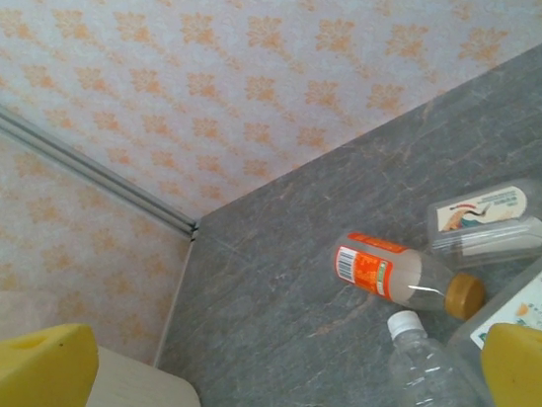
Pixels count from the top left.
- Order the orange-labelled bottle at (393, 272) and the spot at (315, 253) by distance to the camera: which is closest?
= orange-labelled bottle at (393, 272)
- What distance is there between the green-capped bottle at (506, 219) and the orange-labelled bottle at (393, 272), in inches? Round it. Number only.
= 4
- Tell me how much more distant the spot at (456, 103) is than the green-capped bottle at (506, 219). (in inches) Round it. Number only.
= 7
- Give the depth of the spot at (159, 107) relative to the camera. (in inches) Round it. Number only.
= 26
- Range to the spot at (138, 252), in inches? Round it. Number only.
= 34
- Tell me: the spot at (184, 265) or the spot at (165, 112), which is nearer the camera?
= spot at (165, 112)
